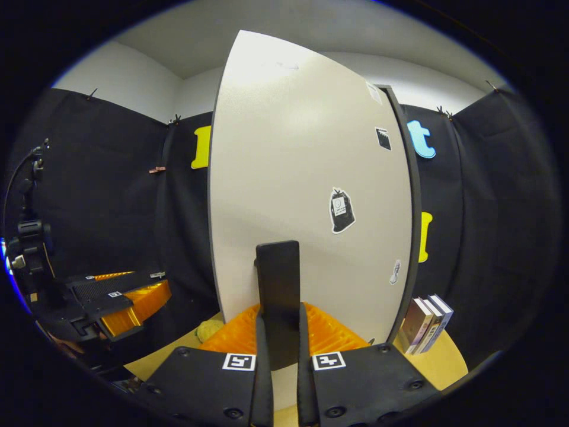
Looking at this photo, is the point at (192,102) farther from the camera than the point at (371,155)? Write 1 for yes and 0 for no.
1
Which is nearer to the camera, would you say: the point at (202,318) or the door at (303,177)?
the door at (303,177)
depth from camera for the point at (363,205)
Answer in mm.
208 millimeters
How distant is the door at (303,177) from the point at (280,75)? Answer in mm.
137 millimeters
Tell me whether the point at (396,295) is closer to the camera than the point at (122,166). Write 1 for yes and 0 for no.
1
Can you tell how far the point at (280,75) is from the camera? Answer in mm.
156 millimeters
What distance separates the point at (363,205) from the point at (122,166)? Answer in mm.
1160 millimeters
